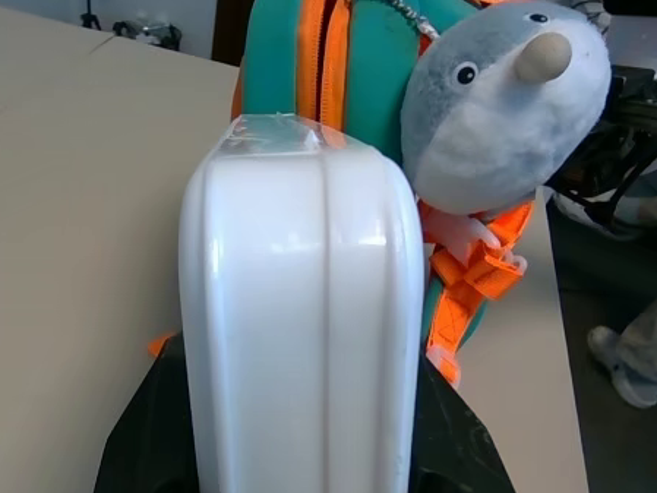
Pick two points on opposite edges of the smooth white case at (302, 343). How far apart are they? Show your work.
True size ≈ 2.8 cm
Opposite edges: (186, 343), (419, 343)
Size in pixels = 419 - 186 = 233 px
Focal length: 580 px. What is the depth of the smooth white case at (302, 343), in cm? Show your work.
Depth = focal length · true size / size in pixels = 580 · 2.8 / 233 = 7.0 cm
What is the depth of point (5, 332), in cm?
37.1
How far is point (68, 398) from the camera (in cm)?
34.3
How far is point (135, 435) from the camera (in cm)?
8.3
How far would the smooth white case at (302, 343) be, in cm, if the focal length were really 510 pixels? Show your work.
Depth = focal length · true size / size in pixels = 510 · 2.8 / 233 = 6.1 cm
